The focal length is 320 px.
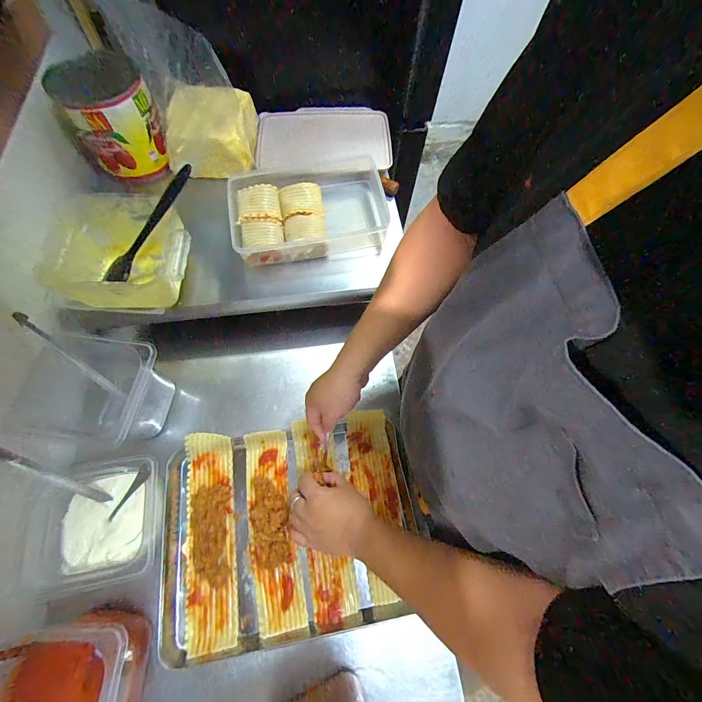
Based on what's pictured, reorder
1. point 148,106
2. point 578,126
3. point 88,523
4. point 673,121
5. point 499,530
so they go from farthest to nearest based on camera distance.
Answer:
point 148,106
point 88,523
point 578,126
point 499,530
point 673,121

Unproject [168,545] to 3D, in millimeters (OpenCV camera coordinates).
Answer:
(-294, 314, 516)

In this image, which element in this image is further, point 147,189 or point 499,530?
point 147,189

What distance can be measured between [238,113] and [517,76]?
53.0 cm

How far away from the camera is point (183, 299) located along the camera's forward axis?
566 mm

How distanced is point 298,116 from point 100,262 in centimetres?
51.3

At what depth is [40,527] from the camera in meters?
0.47

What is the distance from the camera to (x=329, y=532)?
16.89 inches

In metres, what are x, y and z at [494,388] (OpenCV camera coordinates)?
(0.108, 0.028, 0.242)

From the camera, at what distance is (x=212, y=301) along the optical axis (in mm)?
578

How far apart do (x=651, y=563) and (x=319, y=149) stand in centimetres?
86.0

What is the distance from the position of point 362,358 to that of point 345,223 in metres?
0.35

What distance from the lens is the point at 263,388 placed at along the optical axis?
2.067 ft

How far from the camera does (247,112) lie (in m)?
0.64

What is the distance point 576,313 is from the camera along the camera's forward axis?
0.20 metres

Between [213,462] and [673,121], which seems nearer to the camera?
[673,121]

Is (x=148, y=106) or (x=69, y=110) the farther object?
(x=148, y=106)

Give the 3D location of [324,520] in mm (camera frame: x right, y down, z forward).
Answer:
(-36, 228, 430)

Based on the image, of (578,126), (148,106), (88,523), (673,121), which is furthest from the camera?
(148,106)

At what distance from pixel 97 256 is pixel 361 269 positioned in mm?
458

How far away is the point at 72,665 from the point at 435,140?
2.38 m

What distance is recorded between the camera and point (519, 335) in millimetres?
227

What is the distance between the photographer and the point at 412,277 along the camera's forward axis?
1.325 ft
